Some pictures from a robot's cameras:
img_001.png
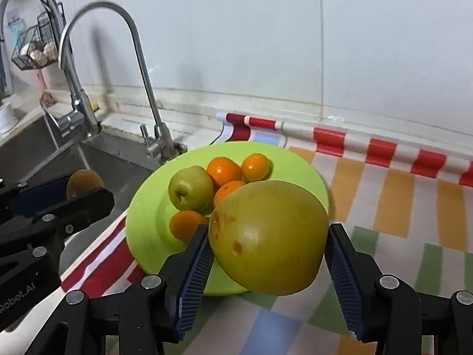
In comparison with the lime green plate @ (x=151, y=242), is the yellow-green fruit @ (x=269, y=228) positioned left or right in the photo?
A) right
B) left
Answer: A
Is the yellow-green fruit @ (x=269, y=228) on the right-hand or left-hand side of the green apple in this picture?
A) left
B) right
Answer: B
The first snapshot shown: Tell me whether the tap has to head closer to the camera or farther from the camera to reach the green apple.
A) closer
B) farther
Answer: A
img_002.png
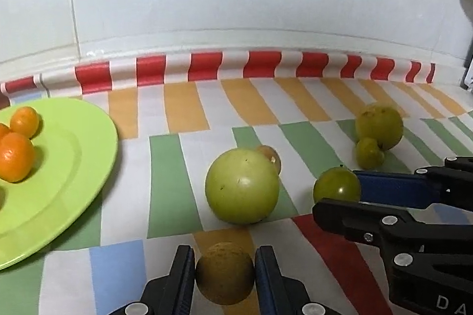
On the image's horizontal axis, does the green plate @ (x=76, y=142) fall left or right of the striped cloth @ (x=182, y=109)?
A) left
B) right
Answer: A
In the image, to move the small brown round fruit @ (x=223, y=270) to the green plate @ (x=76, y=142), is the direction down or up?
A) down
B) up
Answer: B
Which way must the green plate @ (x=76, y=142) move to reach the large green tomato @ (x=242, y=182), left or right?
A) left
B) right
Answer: B
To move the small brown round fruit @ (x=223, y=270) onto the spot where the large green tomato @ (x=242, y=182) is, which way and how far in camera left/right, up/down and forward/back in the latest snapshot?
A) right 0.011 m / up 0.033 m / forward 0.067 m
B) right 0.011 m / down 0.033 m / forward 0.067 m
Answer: A
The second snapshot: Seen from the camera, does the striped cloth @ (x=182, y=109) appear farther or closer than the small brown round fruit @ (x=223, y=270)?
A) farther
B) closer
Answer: A
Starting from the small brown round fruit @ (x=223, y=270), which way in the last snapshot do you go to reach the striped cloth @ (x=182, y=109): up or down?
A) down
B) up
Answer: B
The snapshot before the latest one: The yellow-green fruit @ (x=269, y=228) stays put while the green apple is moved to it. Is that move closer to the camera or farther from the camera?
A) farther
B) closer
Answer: B
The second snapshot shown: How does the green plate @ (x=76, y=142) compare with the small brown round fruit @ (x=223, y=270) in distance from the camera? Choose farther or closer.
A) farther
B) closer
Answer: A
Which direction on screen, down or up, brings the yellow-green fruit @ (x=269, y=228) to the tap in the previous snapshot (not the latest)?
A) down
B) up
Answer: B
